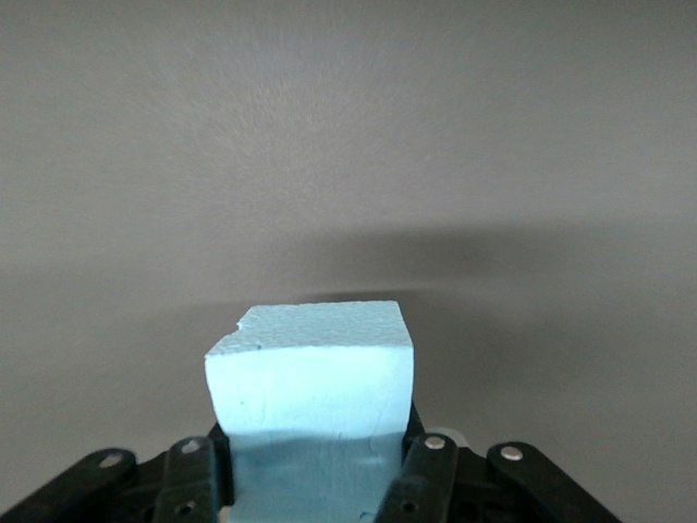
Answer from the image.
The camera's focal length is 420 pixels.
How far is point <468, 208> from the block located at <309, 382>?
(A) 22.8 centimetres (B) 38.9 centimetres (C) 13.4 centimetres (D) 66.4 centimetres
C
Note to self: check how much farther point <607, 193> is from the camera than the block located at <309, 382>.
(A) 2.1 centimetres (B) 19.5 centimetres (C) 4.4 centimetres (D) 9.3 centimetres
D
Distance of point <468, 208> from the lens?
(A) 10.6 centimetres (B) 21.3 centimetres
B
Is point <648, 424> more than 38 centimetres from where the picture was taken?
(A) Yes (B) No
B
